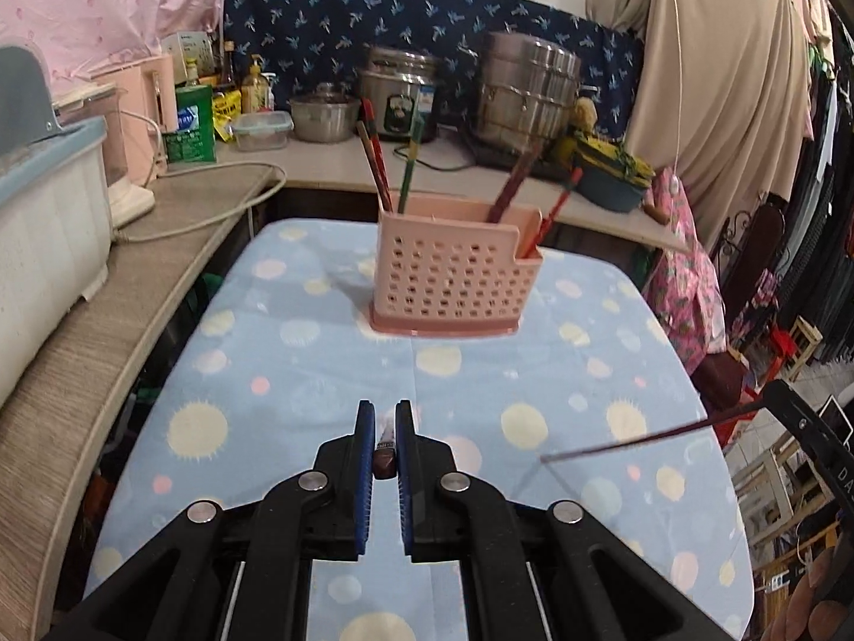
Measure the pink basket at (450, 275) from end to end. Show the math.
True size ≈ 15.7 cm
Endpoints: (450, 336), (464, 199)
Size in the image = √((464 - 450)² + (336 - 199)²) = 138 px
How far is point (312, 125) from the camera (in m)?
0.814
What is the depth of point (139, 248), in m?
0.394
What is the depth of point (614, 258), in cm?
87.3
